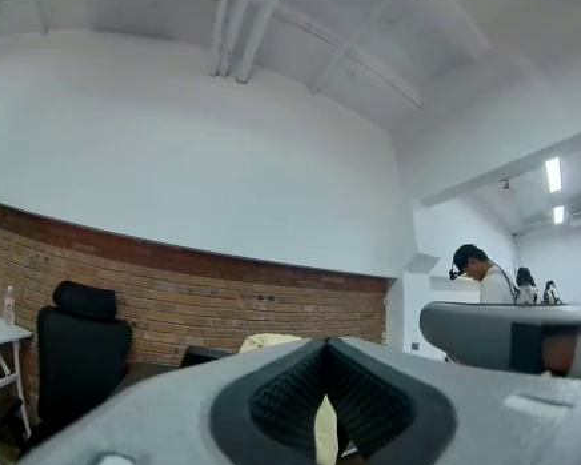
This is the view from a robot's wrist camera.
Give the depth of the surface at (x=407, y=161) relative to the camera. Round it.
Approximately 180 centimetres.

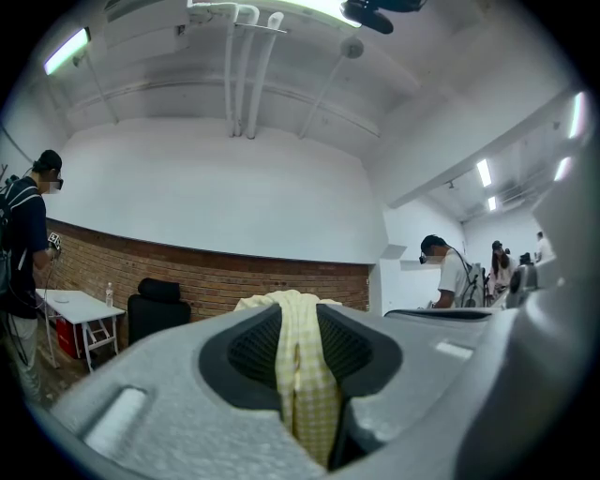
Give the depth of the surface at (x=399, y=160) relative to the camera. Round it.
Approximately 139 centimetres.

